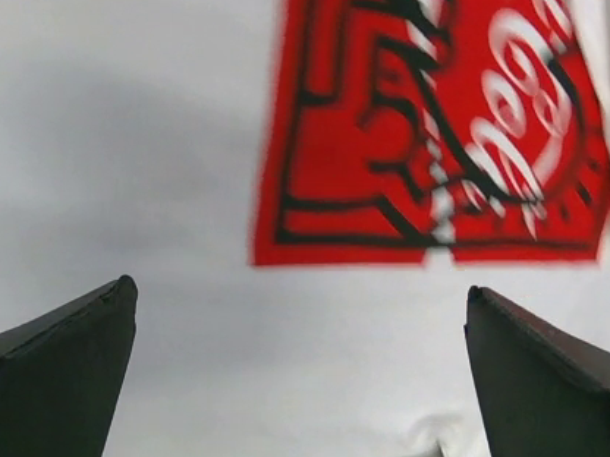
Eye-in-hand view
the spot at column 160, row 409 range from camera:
268 millimetres
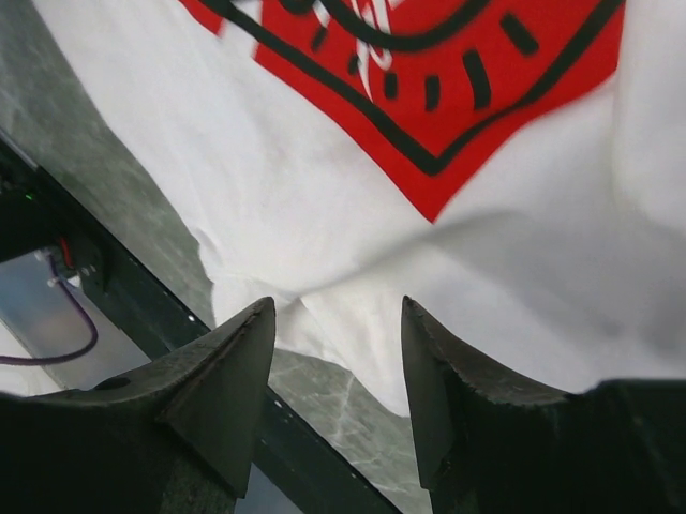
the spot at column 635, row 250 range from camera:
142 millimetres
